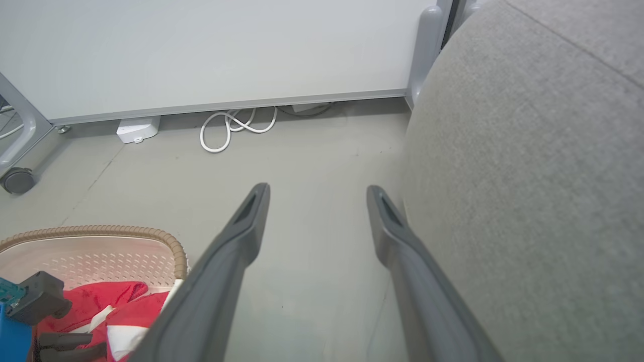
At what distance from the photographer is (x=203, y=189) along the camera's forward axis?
52.0cm

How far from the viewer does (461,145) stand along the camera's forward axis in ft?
0.562

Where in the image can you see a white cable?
[236, 125]

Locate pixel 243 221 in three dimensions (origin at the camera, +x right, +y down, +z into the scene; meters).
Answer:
(-0.026, 0.015, 0.084)

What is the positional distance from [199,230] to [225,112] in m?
0.360

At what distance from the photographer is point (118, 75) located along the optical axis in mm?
527

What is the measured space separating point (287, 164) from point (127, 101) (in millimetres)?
423

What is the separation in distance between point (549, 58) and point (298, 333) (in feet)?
1.254

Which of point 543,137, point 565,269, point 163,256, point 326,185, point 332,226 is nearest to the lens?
point 565,269

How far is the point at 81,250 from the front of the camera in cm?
30.1

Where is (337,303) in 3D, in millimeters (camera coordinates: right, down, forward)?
(24, 182, 358)

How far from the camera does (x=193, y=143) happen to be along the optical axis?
2.036 ft

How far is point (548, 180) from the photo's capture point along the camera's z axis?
0.348 ft

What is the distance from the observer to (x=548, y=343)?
0.095 metres

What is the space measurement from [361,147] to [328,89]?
0.500ft

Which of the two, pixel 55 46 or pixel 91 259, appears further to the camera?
pixel 55 46

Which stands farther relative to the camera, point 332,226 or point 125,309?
point 332,226

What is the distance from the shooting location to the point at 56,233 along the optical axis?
11.05 inches

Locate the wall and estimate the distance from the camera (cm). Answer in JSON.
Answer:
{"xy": [200, 50], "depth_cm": 49.1}
